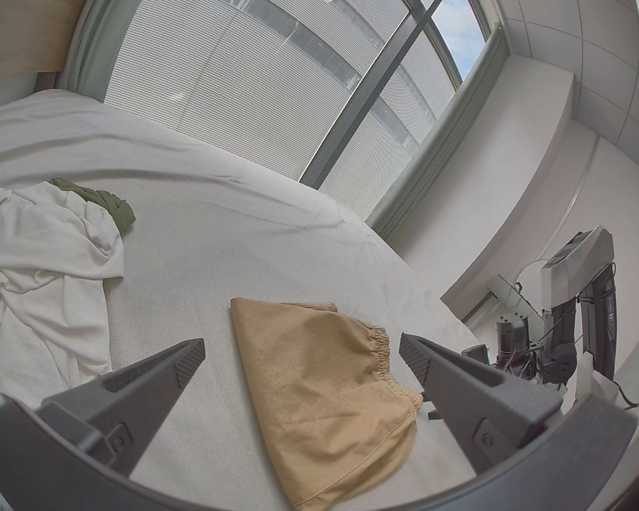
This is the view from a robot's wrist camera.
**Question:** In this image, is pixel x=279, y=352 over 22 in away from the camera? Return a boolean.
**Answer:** false

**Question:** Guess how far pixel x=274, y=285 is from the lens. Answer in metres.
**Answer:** Pixel x=274, y=285 has a depth from the camera of 0.373 m.

